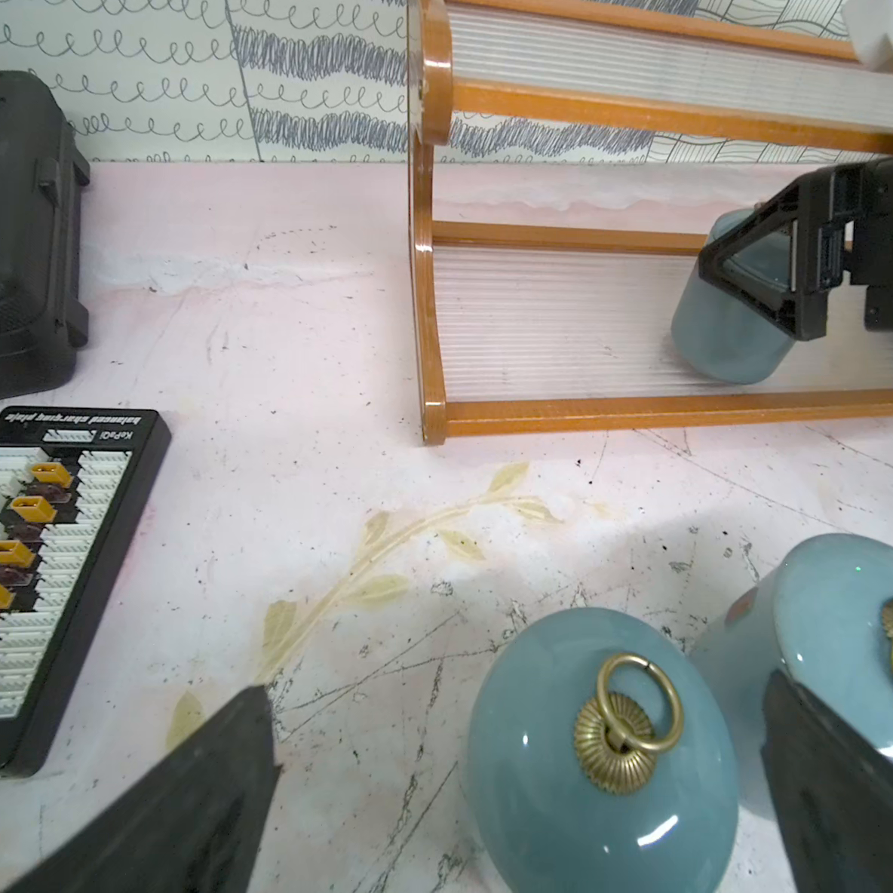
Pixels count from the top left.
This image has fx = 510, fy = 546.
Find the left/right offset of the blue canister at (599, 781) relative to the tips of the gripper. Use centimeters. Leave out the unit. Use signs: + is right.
+1.9

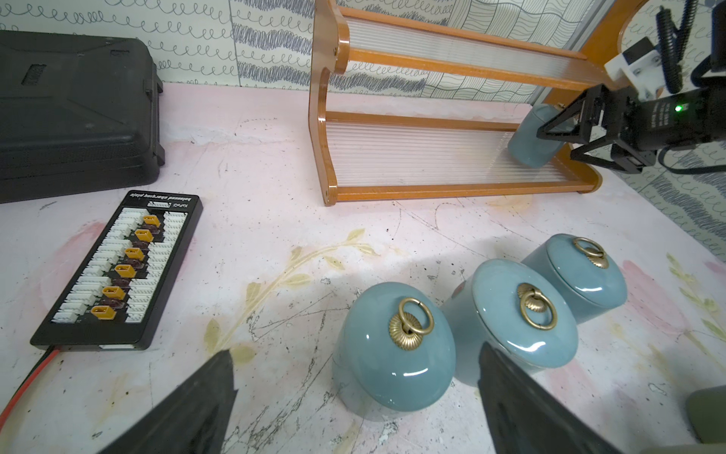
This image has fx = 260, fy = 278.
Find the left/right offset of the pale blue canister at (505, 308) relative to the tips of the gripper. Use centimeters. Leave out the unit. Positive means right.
+10.5

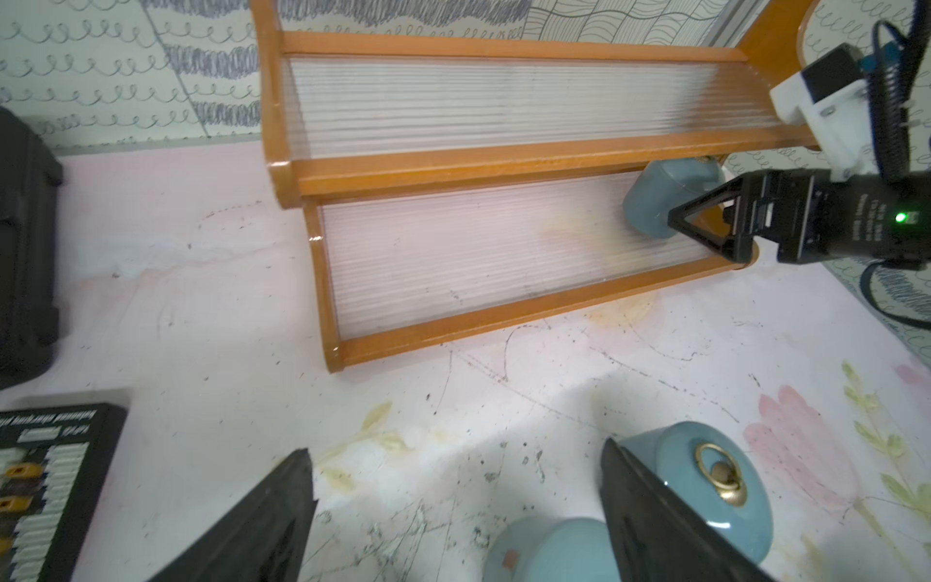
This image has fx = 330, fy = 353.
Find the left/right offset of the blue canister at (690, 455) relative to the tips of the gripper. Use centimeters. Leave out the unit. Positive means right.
+14.3

